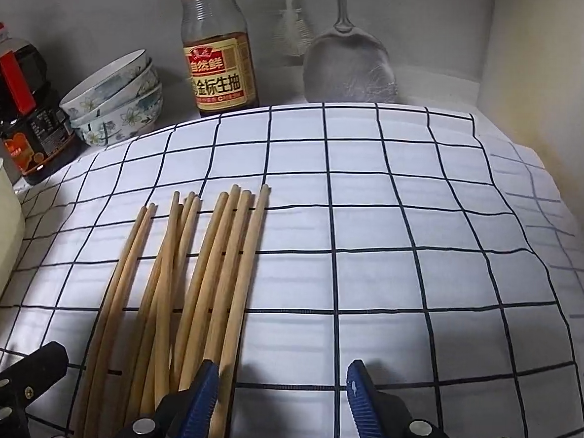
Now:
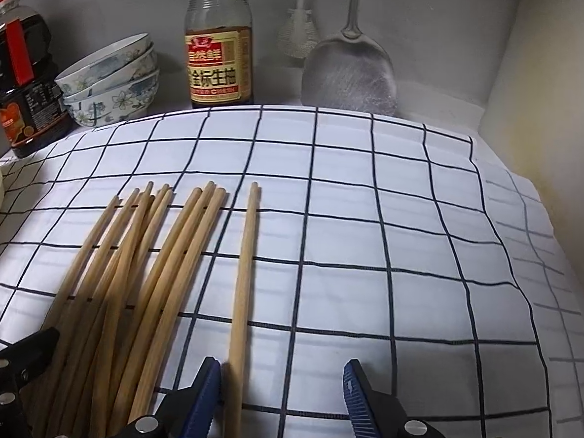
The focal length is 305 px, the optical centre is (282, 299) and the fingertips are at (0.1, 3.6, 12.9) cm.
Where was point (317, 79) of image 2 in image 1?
[318, 75]
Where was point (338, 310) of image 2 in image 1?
[373, 291]
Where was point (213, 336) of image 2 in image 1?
[264, 326]
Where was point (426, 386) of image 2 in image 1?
[460, 352]
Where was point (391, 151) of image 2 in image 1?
[399, 137]
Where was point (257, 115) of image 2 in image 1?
[267, 116]
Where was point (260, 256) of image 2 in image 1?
[294, 249]
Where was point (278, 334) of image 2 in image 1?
[321, 318]
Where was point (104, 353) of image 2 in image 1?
[159, 354]
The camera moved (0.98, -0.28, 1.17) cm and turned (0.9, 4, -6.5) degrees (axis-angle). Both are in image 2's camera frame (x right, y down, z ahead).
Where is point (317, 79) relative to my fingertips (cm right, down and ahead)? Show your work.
Match in image 1: (318, 75)
Lens distortion: too large to triangulate
Depth ≈ 22.1 cm
Right of the camera ≈ 3.2 cm
Down from the camera ≈ -19.8 cm
Offset = (right, down, depth) − fingertips = (3.2, -19.8, 22.1) − (0.1, 3.6, 12.9) = (3.1, -23.4, 9.2) cm
Is that point where the fingertips would close? no
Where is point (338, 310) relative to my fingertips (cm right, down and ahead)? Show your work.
Match in image 1: (373, 291)
Lens distortion: too large to triangulate
Depth ≈ 14.5 cm
Right of the camera = (x − centre x) × depth / focal length = (338 − 282) × 14.5 / 305 = 2.7 cm
Down from the camera = (y − centre y) × depth / focal length = (310 − 299) × 14.5 / 305 = 0.5 cm
Offset = (right, down, depth) − fingertips = (2.7, 0.5, 14.5) − (0.1, 3.6, 12.9) = (2.6, -3.1, 1.6) cm
Is that point where the fingertips would close? no
